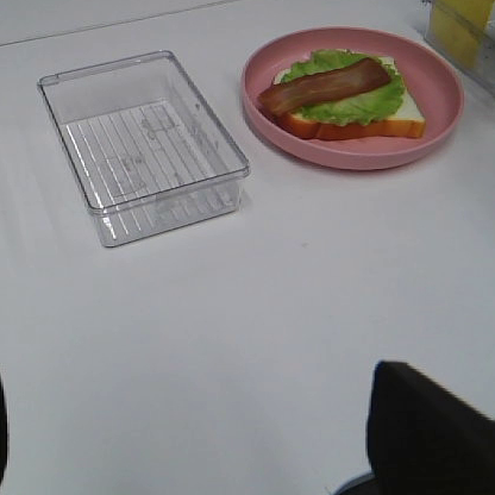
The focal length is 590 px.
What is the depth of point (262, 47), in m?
0.61
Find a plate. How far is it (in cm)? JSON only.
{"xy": [432, 81], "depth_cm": 58.5}
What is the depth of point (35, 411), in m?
0.38
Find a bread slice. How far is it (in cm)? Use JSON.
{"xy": [406, 123], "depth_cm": 54.1}
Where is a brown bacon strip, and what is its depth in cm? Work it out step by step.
Pixel: (363, 75)
Edges: (262, 105), (384, 69)
Apparent size = √((384 - 262)² + (105 - 69)²) = 127 px
Actual size ≈ 12.6 cm
Depth = focal length · actual size / apparent size = 590 · 12.6 / 127 = 58.5 cm
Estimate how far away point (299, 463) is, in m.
0.36
